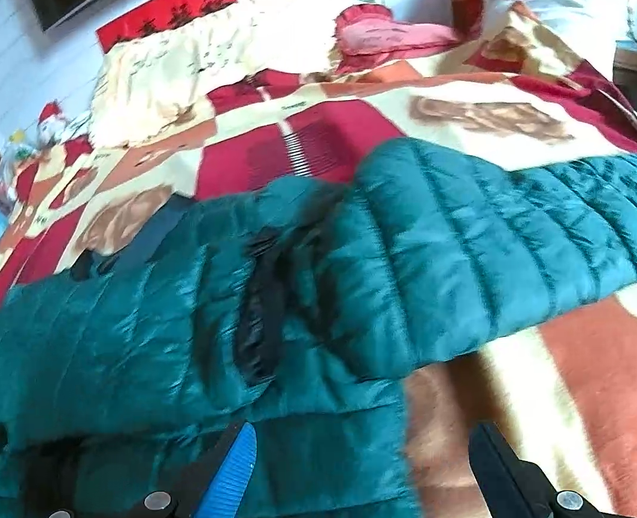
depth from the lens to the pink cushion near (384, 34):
0.819 meters
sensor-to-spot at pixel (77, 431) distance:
0.179 meters
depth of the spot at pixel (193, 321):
0.211 meters
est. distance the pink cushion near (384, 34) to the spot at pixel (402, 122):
0.556 meters
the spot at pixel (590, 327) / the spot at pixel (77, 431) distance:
0.337 meters
